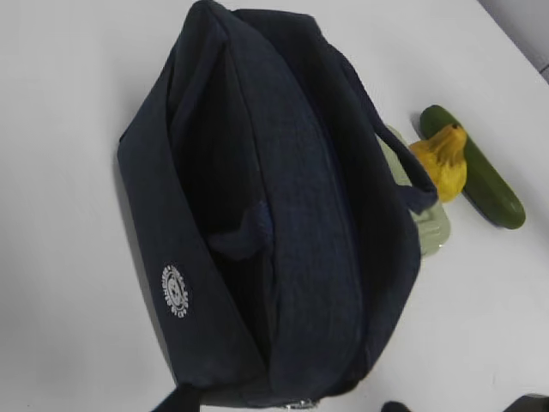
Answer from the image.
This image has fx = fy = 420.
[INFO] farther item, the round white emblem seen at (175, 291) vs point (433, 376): Point (433, 376).
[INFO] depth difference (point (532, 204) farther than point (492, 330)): 11.7 cm.
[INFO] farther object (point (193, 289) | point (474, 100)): Point (474, 100).
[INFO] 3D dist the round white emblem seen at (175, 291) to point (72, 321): 9.4 cm.
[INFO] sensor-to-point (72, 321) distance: 32.1 cm.
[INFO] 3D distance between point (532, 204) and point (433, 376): 30.0 cm.
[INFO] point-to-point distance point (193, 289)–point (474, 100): 53.9 cm.
